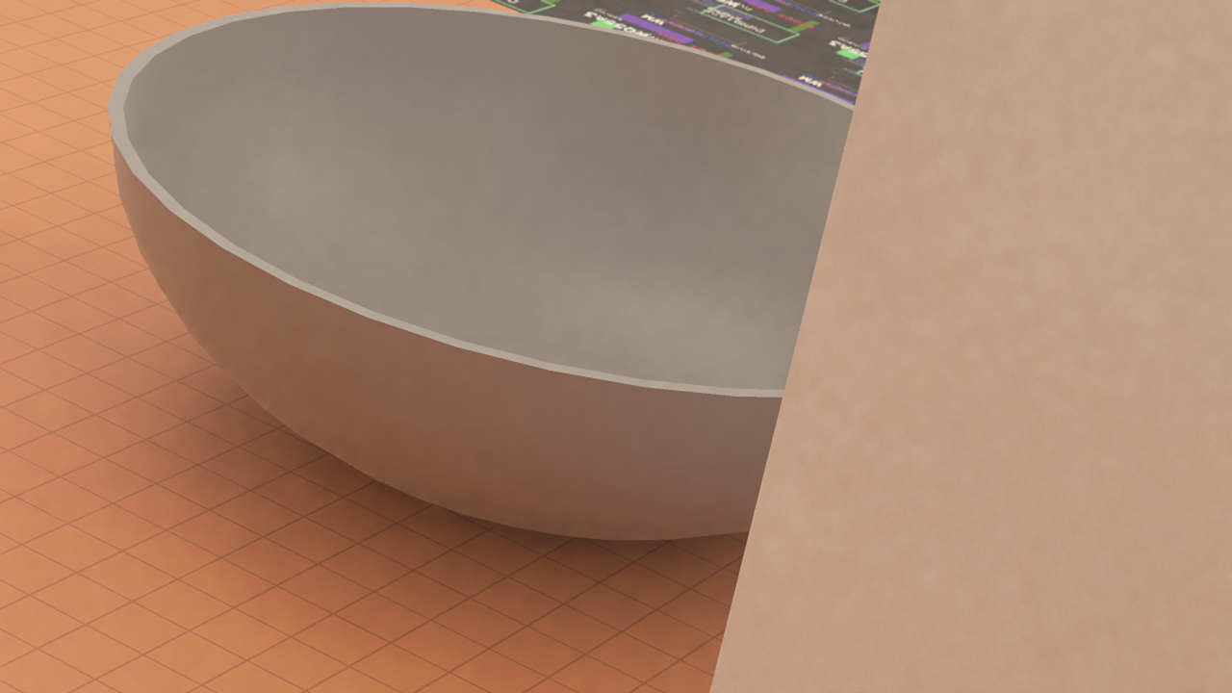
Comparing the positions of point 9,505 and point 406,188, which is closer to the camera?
point 9,505

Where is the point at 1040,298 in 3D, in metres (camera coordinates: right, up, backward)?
(0.052, 0.006, -0.410)

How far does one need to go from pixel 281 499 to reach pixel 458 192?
0.122 m

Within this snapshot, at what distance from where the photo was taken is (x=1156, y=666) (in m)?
0.402

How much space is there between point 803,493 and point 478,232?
288 millimetres

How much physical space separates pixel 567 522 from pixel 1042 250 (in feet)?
0.691

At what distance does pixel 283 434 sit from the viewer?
652mm

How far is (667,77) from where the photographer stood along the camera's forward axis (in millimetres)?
737

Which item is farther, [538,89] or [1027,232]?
[538,89]

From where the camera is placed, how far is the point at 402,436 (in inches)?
23.15

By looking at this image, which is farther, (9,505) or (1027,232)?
(9,505)

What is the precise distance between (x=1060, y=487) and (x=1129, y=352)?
0.021 metres

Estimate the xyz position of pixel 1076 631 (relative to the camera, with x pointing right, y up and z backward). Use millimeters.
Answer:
(57, -35, -411)

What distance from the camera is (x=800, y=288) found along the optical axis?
2.353 ft

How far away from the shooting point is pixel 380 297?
2.315 ft

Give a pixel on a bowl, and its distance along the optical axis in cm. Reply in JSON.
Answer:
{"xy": [491, 243], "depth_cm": 72.6}

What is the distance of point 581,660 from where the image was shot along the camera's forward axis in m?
0.595

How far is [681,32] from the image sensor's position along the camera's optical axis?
389.1 centimetres
